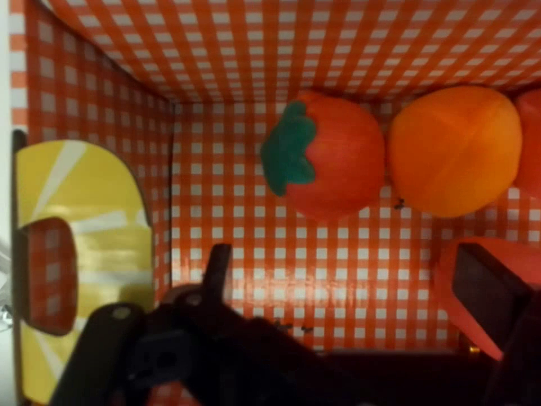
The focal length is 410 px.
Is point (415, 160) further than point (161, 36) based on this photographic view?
Yes

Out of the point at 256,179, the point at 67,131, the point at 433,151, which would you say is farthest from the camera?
the point at 256,179

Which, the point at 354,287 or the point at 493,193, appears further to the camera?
the point at 354,287

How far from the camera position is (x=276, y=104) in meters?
0.224

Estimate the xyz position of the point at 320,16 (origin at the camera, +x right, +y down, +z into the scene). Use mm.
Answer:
(16, -61, 135)

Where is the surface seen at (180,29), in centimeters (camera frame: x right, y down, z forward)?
(-3.1, -5.9, 14.1)

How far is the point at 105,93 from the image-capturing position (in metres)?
0.164

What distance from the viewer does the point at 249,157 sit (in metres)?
0.226

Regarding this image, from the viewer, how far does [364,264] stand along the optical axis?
0.227 m

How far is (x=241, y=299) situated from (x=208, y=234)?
1.59 inches

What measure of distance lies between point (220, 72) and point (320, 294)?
0.417 feet

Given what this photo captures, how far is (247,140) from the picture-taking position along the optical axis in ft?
0.739

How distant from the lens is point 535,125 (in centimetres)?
19.2

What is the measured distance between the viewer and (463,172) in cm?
18.6

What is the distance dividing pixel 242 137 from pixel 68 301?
0.121 meters

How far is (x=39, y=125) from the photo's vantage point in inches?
5.06

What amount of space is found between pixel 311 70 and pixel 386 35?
0.039 meters

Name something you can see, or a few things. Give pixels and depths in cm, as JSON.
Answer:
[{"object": "basket", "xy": [295, 51], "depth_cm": 16.0}, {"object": "orange plush toy", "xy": [456, 152], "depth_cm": 18.4}]
